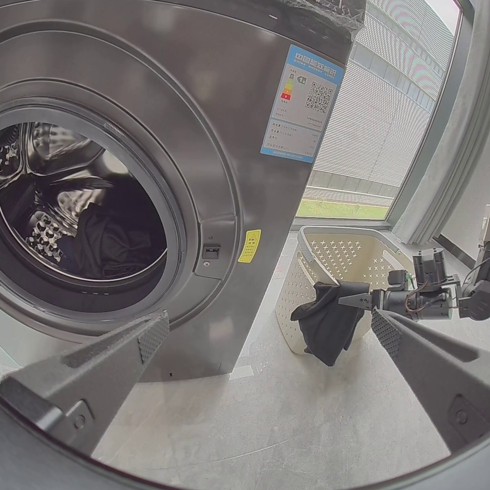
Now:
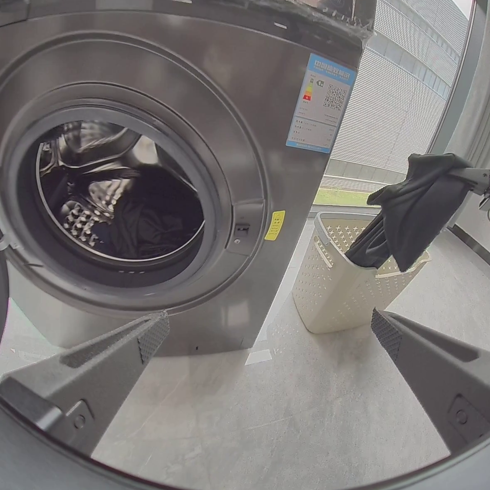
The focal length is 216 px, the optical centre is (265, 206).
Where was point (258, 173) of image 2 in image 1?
[228, 185]
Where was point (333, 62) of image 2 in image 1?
[317, 56]
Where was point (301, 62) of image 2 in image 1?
[278, 55]
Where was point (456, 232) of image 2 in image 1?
[441, 242]
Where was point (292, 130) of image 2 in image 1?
[268, 135]
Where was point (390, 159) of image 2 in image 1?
[374, 170]
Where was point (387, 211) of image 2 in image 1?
moved
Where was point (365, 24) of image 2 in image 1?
[354, 14]
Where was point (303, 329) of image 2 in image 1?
[287, 350]
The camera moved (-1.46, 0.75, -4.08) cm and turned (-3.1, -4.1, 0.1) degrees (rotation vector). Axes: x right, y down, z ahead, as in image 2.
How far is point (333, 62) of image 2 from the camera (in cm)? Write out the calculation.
Match in image 1: (317, 56)
Lens distortion: too large to triangulate
Depth by eye ≈ 21.0 cm
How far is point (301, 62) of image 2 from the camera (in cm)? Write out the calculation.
Match in image 1: (278, 55)
Lens distortion: too large to triangulate
Depth by eye ≈ 20.3 cm
